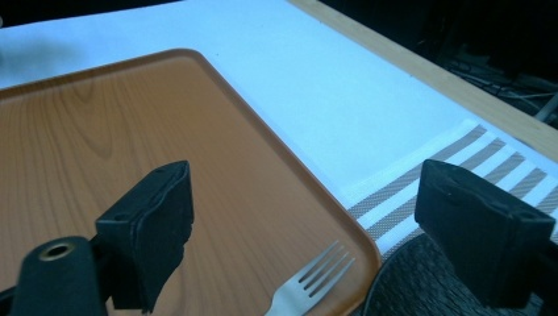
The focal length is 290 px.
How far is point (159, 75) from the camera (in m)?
0.367
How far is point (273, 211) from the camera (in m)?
0.243
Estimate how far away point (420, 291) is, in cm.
19.1
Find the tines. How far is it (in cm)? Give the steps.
Position in the image: (316, 273)
Edges: (297, 273), (320, 298)
Size in pixels = √((320 − 297)² + (298 − 273)²) = 34 px
Physical size ≈ 2.3 cm
Distance from the camera = focal length × physical size ÷ size in pixels = 290 × 2.3 ÷ 34 = 19.6 cm
